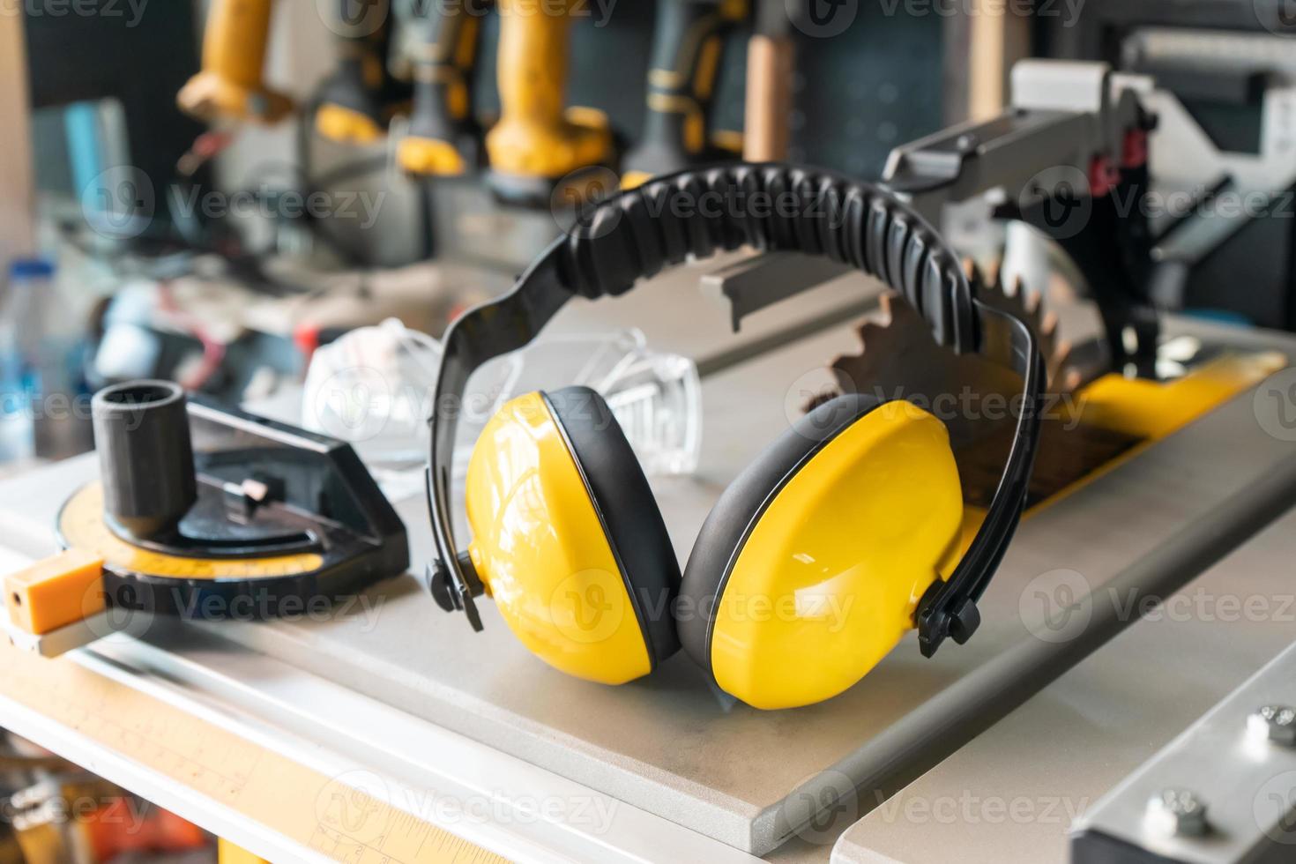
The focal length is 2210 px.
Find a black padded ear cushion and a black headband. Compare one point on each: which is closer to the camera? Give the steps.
Black padded ear cushion: at (748, 513), depth ≈ 64.9 cm
Black headband: at (758, 226), depth ≈ 75.3 cm
Compare the depths: 64.9 < 75.3
Answer: black padded ear cushion
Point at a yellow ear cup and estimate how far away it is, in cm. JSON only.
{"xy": [822, 552], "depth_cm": 64.2}
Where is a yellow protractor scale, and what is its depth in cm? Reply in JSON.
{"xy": [226, 510], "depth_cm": 80.3}
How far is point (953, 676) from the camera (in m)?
0.698
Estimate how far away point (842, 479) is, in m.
0.643
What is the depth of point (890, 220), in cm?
71.2
